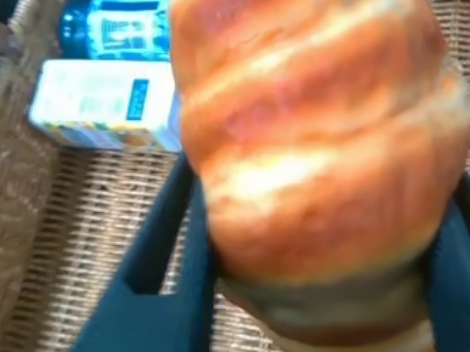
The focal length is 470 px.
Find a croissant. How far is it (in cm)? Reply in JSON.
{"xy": [317, 136], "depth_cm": 8.4}
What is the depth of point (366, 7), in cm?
8.3
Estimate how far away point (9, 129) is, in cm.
24.5
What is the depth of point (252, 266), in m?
0.09
